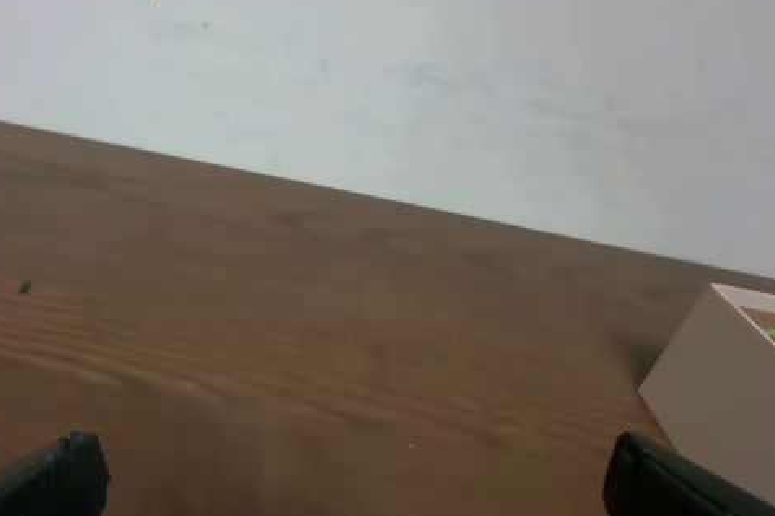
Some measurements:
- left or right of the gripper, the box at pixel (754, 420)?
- right
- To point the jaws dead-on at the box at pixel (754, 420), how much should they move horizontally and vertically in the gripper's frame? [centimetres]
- 23.8 centimetres to the right, 13.9 centimetres down
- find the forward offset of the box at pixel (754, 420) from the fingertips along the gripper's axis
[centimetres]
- 16.6 centimetres
